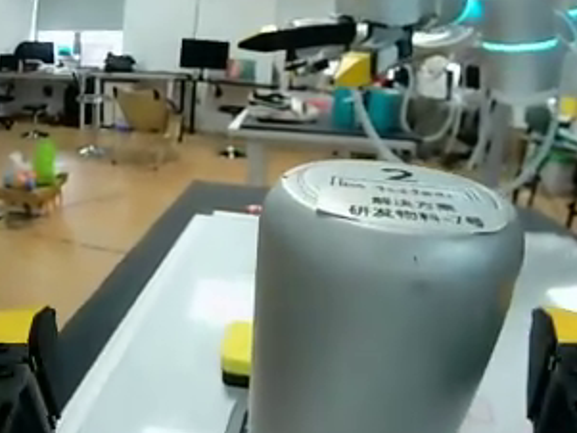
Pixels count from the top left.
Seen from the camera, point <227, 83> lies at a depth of 4.41 m.
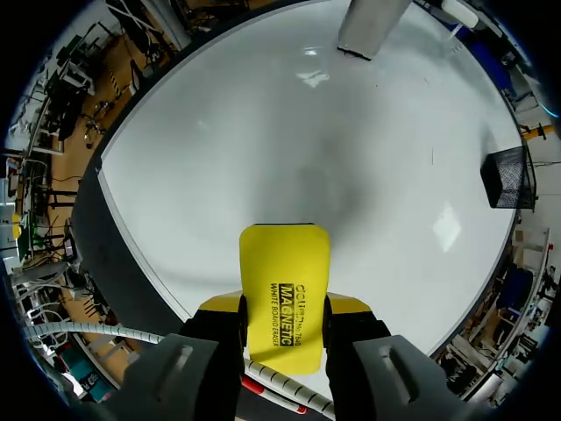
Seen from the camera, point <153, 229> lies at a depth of 0.17 m.
